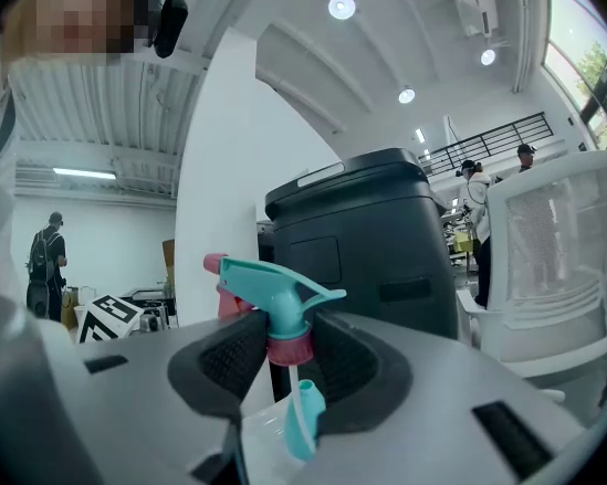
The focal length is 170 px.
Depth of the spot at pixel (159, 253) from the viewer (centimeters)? From the viewpoint of this photo, the spot at pixel (159, 253) is 265.5 centimetres away.
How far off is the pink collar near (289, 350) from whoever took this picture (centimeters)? In this image, the depth of the pink collar near (289, 350) is roughly 10.0 centimetres.
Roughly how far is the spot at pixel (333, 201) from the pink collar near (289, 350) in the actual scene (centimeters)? The distance separating the spot at pixel (333, 201) and the pink collar near (289, 350) is roughly 39.6 centimetres.
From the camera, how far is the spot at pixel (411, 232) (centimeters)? The camera depth at the spot at pixel (411, 232) is 35.1 centimetres.
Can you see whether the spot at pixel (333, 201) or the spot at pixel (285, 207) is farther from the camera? Of the spot at pixel (333, 201) and the spot at pixel (285, 207), the more remote from the camera is the spot at pixel (285, 207).
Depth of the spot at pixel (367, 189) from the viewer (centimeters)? From where the picture was taken, the spot at pixel (367, 189) is about 39.9 centimetres away.
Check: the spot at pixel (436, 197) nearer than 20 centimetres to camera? No
